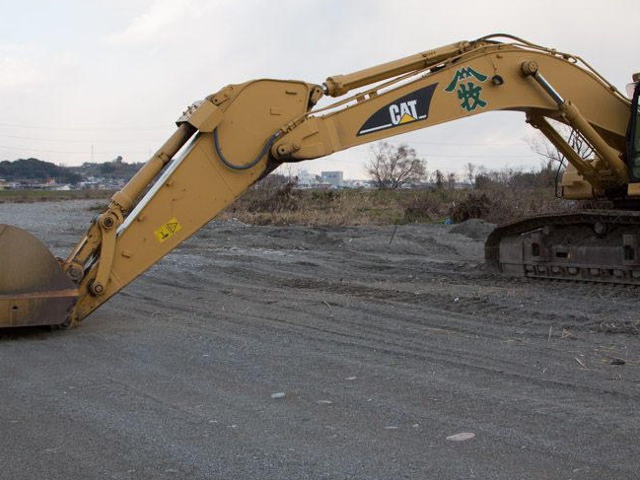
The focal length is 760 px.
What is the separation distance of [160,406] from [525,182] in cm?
3177

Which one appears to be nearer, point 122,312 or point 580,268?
point 122,312

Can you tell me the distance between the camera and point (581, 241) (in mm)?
11044

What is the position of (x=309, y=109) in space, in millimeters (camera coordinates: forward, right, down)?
(8804, -123, -1522)

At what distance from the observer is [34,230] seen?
24.4 meters

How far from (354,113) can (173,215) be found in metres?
2.49

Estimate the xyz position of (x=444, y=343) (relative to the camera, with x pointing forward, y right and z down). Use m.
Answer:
(7.04, 1.15, 0.94)

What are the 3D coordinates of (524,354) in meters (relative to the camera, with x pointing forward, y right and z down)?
(6.48, 1.74, 0.97)

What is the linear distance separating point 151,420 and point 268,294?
217 inches

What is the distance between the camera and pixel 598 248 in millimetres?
10745

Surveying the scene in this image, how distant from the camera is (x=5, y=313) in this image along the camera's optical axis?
7432 millimetres

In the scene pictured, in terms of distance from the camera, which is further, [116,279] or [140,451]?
[116,279]

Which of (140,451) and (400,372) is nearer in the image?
(140,451)

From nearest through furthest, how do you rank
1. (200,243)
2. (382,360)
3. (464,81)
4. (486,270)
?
1. (382,360)
2. (464,81)
3. (486,270)
4. (200,243)

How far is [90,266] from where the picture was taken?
7968mm

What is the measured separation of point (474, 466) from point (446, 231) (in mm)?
15945

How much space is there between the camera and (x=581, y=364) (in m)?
6.06

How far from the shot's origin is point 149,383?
5.92 m

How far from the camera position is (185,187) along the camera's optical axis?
809cm

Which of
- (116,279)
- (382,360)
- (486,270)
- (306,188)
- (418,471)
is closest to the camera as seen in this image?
(418,471)

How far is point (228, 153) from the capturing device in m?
8.23

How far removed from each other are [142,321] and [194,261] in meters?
6.29

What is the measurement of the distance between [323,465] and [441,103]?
249 inches
